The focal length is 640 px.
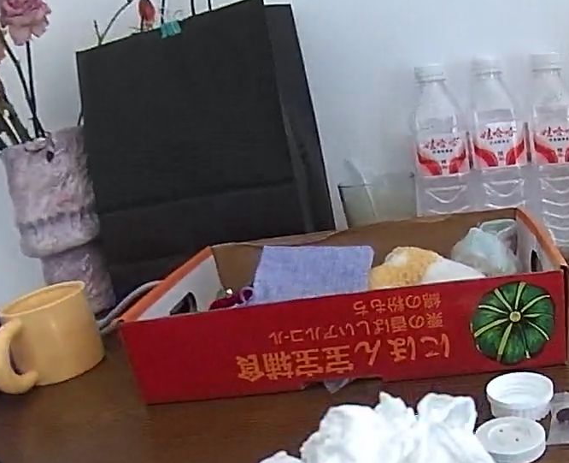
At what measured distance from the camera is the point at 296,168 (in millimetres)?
660

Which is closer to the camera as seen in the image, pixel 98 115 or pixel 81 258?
pixel 98 115

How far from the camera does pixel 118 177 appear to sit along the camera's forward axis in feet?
2.40

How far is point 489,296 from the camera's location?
403mm

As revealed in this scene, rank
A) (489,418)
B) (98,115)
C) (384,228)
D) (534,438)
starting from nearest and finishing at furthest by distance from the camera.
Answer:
1. (534,438)
2. (489,418)
3. (384,228)
4. (98,115)

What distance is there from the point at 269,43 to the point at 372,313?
336mm

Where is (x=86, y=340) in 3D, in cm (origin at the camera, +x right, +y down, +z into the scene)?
(-19.5, 10.0, 59.7)

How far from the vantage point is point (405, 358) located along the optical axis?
42.4 centimetres

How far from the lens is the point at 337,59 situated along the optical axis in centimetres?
73.2

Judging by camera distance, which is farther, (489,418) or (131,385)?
(131,385)

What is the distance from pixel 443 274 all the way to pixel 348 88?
319mm

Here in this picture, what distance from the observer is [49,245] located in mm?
771

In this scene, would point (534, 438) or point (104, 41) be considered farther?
point (104, 41)

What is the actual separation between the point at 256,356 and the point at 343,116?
383 millimetres

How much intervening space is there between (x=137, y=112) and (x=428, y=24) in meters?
0.34

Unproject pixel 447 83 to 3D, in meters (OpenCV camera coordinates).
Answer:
(0.175, -0.168, 0.677)

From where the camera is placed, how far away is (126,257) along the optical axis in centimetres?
74.7

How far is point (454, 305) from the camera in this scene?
0.41m

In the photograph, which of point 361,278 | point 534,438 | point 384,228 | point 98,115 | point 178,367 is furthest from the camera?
point 98,115

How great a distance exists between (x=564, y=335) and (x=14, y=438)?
432 millimetres

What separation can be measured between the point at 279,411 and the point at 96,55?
0.49 m

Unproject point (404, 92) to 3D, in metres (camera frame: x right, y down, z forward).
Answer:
(0.134, -0.164, 0.717)

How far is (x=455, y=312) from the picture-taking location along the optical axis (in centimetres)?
41.0
